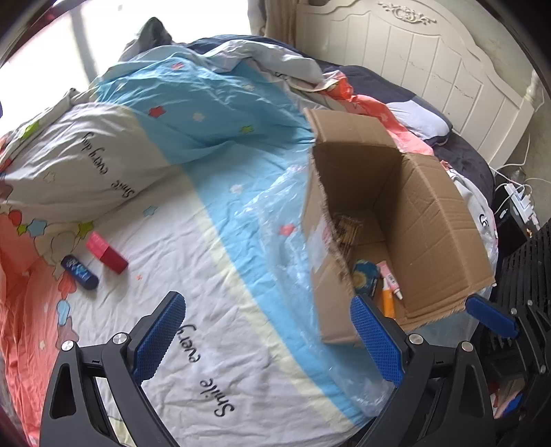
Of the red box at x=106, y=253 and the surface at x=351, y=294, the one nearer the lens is the surface at x=351, y=294.
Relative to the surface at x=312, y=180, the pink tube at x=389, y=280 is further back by 2.2in.
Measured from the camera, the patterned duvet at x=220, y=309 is 12.3in away.
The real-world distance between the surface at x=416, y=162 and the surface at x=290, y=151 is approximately 11.8in.
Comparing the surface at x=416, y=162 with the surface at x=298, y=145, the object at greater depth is the surface at x=298, y=145.
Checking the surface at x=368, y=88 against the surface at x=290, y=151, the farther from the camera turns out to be the surface at x=368, y=88.
